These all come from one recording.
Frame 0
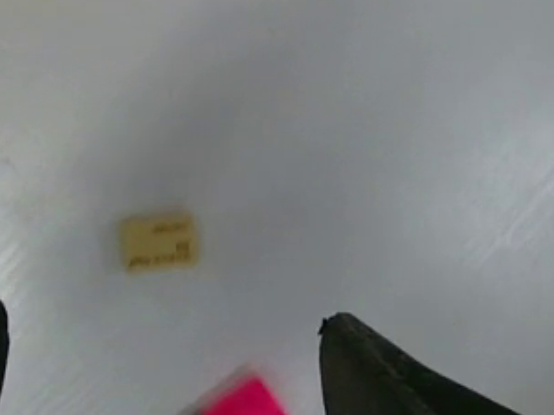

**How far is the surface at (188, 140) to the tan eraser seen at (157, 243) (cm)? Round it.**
5

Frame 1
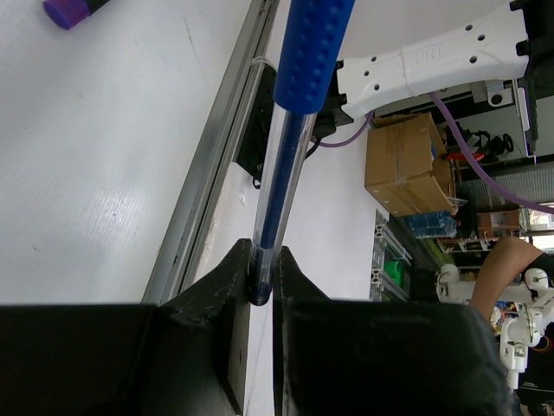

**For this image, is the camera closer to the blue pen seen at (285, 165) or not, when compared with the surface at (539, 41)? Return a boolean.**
True

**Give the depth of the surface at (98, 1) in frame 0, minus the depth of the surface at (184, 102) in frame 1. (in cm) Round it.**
-11

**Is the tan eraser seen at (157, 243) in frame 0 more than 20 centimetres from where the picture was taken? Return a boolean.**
True

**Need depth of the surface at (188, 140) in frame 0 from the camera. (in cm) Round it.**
32

